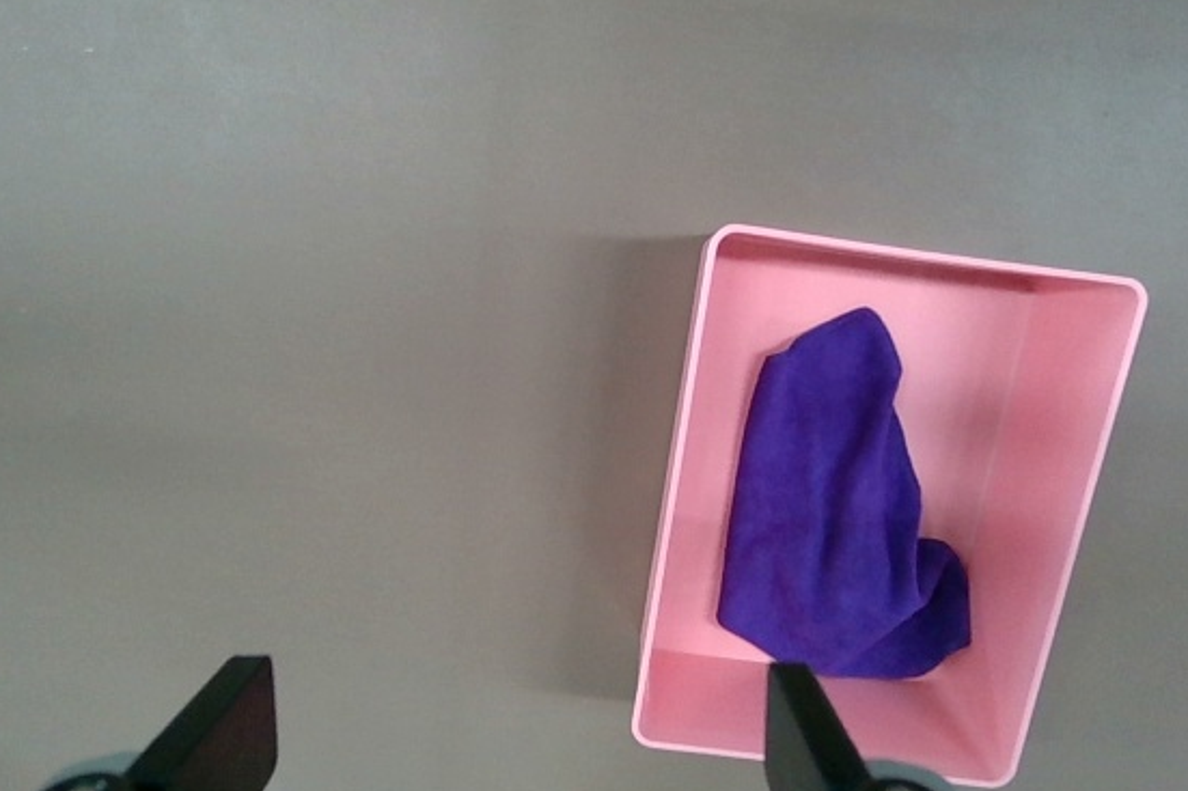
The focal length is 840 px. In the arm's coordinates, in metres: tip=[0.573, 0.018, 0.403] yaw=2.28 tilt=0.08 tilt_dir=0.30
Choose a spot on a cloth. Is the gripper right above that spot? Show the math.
Cloth: pixel (835, 587)
Going straight down, the gripper lands at: (581, 352)
Offset right in the picture ≈ 0.172 m
Offset up in the picture ≈ -0.158 m
Picture right, in the arm's axes = (cos(yaw), sin(yaw)) = (cos(2.28), sin(2.28)) = (-0.651, 0.759)
Picture up, in the arm's axes = (-sin(yaw), cos(yaw)) = (-0.759, -0.651)
Move = offset right × picture right + offset up × picture up = 0.172 × (-0.651, 0.759) + (-0.158) × (-0.759, -0.651) = (0.008, 0.233) m
Target = tip + move = (0.573, 0.018) + (0.008, 0.233) = (0.581, 0.251) m
Distance to move = √(0.008² + 0.233²) = 0.233 m
Lined up (within 0.02 m)? 0.233 ≥ 0.02, so no
